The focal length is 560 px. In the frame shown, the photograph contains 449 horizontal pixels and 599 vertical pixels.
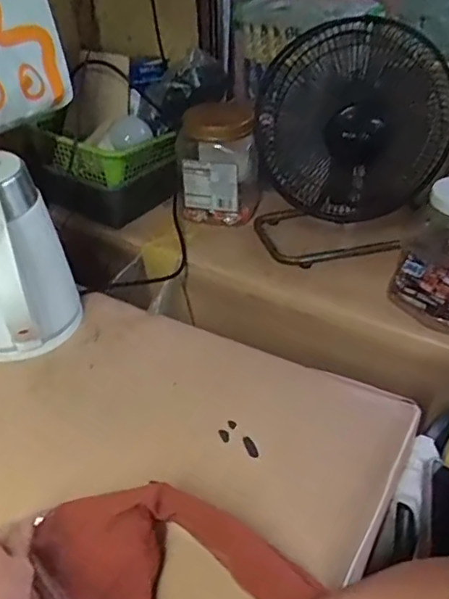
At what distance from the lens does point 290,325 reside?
0.876 metres

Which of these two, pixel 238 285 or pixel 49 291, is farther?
pixel 238 285

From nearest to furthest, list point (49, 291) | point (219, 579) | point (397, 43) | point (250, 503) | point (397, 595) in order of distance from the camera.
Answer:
point (397, 595) → point (219, 579) → point (250, 503) → point (49, 291) → point (397, 43)

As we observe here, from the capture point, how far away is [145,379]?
0.632 m

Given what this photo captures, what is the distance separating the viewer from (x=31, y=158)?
99.4 centimetres

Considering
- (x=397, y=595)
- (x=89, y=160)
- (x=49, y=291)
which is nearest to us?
(x=397, y=595)

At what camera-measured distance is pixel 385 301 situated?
794 mm

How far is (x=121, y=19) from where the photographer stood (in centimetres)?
114.6

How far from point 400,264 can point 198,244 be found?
0.315m

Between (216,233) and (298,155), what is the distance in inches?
8.31

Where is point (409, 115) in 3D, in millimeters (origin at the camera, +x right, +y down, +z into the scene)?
(257, -255, 789)

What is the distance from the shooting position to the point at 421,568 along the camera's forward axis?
36.2cm

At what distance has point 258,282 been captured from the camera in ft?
2.834

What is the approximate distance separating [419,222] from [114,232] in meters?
0.493

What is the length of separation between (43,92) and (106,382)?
17.29 inches

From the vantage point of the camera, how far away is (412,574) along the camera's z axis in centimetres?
35.8

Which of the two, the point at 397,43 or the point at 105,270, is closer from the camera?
the point at 397,43

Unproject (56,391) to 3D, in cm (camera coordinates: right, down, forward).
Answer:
(-18.9, 10.3, 63.2)

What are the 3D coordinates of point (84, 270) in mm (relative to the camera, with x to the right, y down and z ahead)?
(-251, -52, 1013)

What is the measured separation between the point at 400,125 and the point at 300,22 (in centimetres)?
36.5

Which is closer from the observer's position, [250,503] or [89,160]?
[250,503]

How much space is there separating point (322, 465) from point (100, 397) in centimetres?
24.9

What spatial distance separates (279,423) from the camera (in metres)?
0.599
